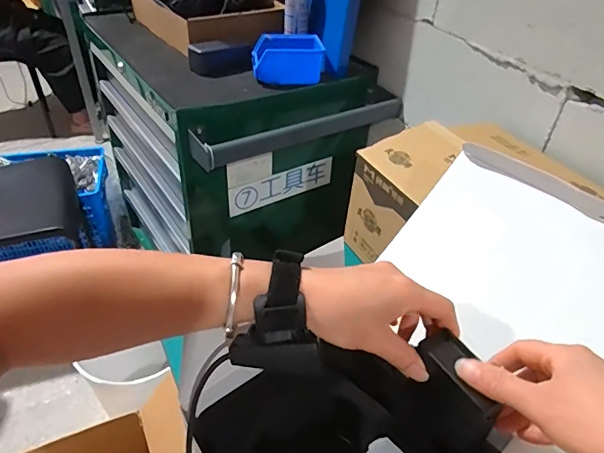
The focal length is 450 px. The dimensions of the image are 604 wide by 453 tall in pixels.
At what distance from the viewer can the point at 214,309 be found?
1.020 feet

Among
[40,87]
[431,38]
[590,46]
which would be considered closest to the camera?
[590,46]

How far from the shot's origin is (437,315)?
351 mm

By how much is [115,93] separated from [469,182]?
3.650 feet

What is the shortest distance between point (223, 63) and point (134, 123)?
1.819 ft

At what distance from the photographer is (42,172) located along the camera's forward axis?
1.460 meters

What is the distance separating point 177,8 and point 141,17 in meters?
0.174

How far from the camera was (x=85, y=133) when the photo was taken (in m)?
2.432

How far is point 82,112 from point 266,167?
185.6 cm

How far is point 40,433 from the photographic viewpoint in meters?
1.246

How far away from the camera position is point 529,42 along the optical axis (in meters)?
0.671

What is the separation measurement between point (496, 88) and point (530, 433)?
57.4 cm

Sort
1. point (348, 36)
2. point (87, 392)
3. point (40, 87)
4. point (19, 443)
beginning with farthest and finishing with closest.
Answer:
point (40, 87), point (87, 392), point (19, 443), point (348, 36)

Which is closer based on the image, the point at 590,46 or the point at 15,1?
the point at 590,46

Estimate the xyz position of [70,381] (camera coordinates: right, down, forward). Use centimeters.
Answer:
(-70.0, 47.0, 136.9)

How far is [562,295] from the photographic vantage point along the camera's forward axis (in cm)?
43.8

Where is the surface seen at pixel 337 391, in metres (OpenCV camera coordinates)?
(0.035, 0.162, 0.444)

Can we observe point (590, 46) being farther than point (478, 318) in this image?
Yes

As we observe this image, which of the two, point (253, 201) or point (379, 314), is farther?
point (253, 201)

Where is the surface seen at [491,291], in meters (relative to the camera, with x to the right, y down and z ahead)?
(0.196, 0.067, 0.467)

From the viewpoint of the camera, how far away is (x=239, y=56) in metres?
0.948

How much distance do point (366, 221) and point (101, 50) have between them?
0.927m

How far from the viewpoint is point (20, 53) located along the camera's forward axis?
2049 millimetres
